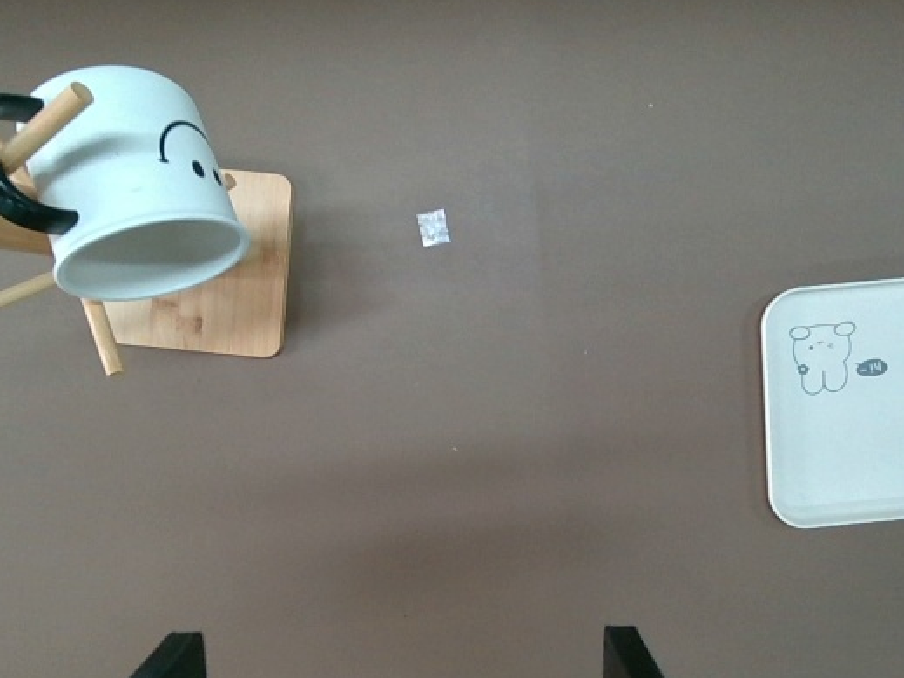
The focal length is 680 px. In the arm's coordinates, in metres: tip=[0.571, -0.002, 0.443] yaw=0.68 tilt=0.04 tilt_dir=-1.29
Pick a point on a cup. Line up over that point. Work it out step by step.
Cup: at (134, 192)
Going straight down, the gripper lands at: (447, 398)
Error right in the picture ≈ -0.134 m
Error up in the picture ≈ 0.135 m
Picture right, in the arm's axes = (cos(yaw), sin(yaw)) = (cos(0.68), sin(0.68)) = (0.778, 0.629)
Picture up, in the arm's axes = (-sin(yaw), cos(yaw)) = (-0.629, 0.778)
Move = error right · picture right + error up · picture up = -0.134 · (0.778, 0.629) + 0.135 · (-0.629, 0.778) = (-0.189, 0.021) m
Goal = tip + move = (0.571, -0.002) + (-0.189, 0.021) = (0.382, 0.019) m
Length of the move = √((-0.189)² + 0.021²) = 0.190 m
Lined up before moving (within 0.02 m)? 0.190 ≥ 0.02, so no
